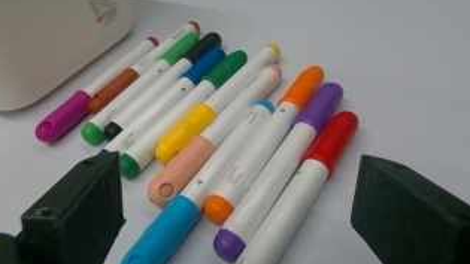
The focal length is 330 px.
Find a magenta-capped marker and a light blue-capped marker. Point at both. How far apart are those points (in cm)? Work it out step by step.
Magenta-capped marker: pixel (64, 118), depth ≈ 23.7 cm
Light blue-capped marker: pixel (160, 240), depth ≈ 15.5 cm
Difference in the image plane ≈ 10.5 cm
Depth difference = 23.7 − 15.5 = 8.2 cm
Straight-line distance = √(difference in the image plane² + depth difference²) = √(10.5² + 8.2²) = 13.3 cm
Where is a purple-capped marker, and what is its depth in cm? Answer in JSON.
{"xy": [270, 172], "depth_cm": 17.7}
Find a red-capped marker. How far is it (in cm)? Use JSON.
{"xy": [285, 215], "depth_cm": 15.8}
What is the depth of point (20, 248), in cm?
6.3
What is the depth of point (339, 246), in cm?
15.4
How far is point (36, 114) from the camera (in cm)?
26.5
